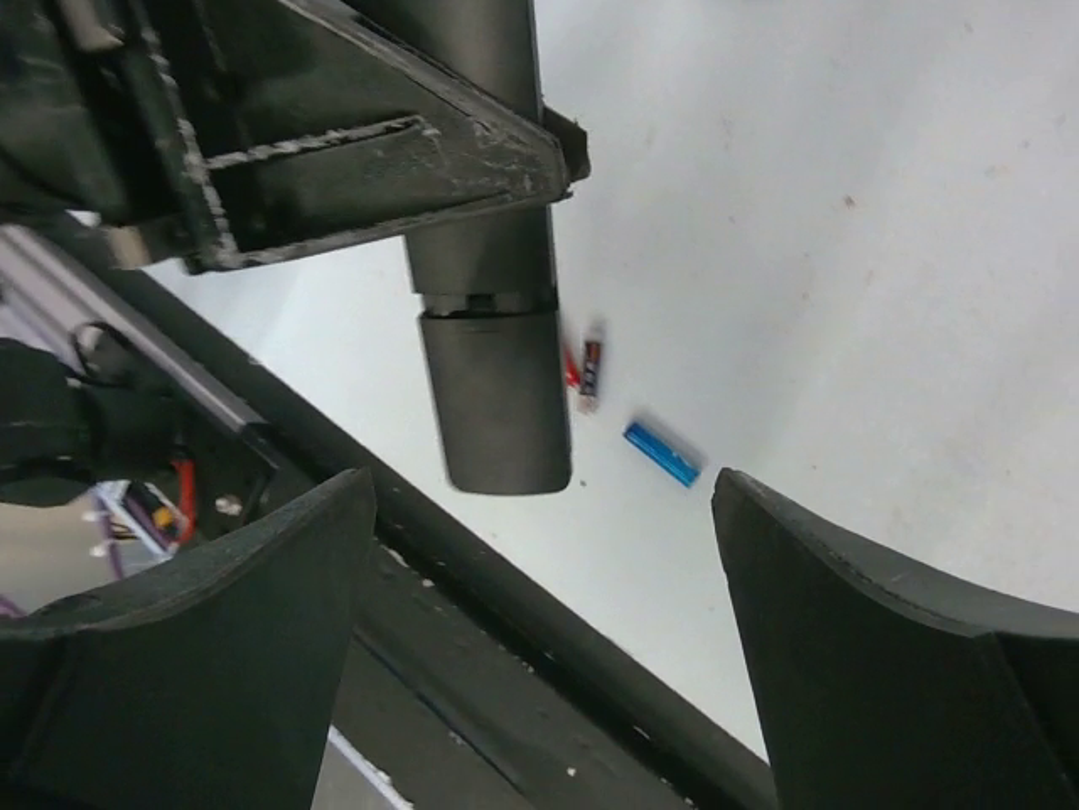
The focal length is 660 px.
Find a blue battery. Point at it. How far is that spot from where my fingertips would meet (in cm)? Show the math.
Where the fingertips would meet: pixel (541, 484), depth ≈ 14.9 cm
Blue battery: pixel (638, 434), depth ≈ 33.8 cm
Forward = object depth - fingertip depth = 33.8 - 14.9 = 18.9 cm
Right of the fingertips ≈ 4.8 cm
Down from the fingertips ≈ -0.4 cm
Distance = √(forward² + right² + down²) = √(18.9² + 4.8² + (-0.4)²) = 19.5 cm
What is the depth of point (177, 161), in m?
0.145
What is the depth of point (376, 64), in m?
0.143
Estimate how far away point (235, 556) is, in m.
0.094
